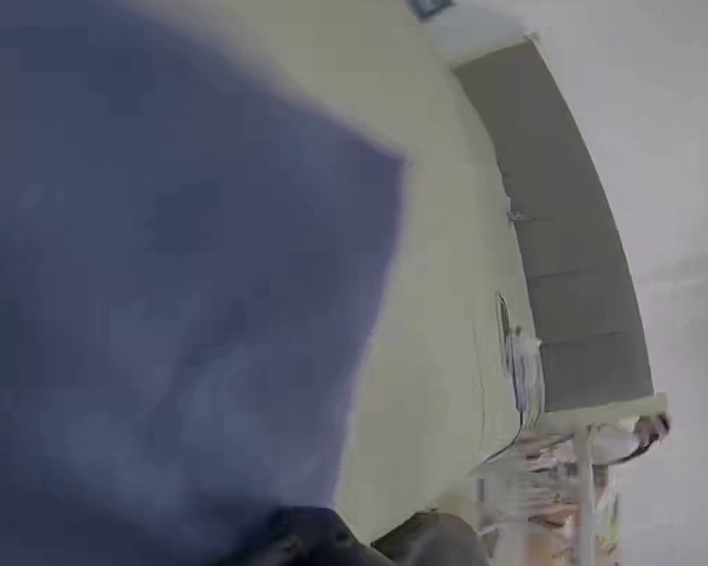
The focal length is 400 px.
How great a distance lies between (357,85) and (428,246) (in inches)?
6.69

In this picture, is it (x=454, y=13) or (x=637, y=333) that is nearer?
(x=637, y=333)

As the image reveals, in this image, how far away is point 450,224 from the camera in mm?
510

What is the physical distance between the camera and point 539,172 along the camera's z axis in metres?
1.002

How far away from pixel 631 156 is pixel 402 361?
1.910 m

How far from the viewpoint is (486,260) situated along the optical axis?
686mm

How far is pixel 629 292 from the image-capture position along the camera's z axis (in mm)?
827

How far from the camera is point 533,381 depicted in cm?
83.2

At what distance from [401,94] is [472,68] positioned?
94.1 centimetres

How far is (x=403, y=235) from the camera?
345 millimetres

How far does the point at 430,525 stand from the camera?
10.95 inches

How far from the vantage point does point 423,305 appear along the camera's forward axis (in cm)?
35.5

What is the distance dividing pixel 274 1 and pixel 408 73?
13.60 inches

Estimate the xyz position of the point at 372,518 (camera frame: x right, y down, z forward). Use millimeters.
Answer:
(14, 144, 218)

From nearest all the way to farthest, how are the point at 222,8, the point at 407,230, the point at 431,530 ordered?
the point at 222,8
the point at 431,530
the point at 407,230

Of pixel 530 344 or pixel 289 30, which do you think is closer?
pixel 289 30

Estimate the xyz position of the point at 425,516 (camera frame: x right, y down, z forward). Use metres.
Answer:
(0.063, 0.188, 0.288)

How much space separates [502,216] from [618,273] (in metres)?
0.319

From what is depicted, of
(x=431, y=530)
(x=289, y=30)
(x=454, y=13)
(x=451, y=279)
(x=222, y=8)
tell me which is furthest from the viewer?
(x=454, y=13)

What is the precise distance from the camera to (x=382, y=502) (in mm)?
231

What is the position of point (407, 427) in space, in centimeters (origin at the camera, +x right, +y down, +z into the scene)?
(4.1, 10.5, 28.0)

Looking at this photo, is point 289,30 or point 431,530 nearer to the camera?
point 289,30

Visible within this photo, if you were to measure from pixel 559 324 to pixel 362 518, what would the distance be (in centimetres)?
83.8
